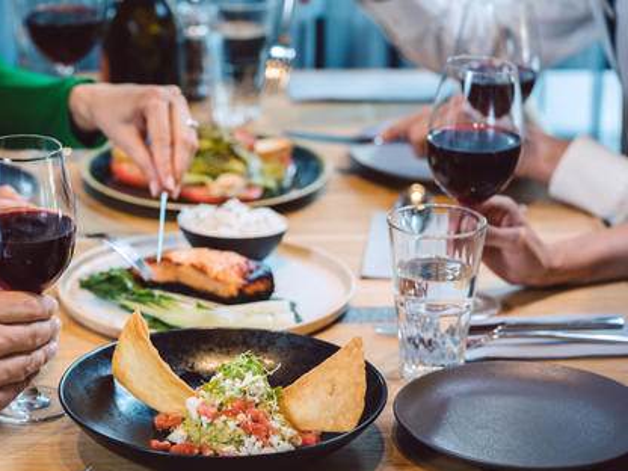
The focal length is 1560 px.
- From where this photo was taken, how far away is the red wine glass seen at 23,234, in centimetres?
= 117.6
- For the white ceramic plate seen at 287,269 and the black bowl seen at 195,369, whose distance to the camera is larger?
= white ceramic plate
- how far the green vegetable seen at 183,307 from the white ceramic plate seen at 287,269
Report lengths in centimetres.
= 17.0
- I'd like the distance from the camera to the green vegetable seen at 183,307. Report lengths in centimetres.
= 140.7
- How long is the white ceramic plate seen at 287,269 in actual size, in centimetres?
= 28.3
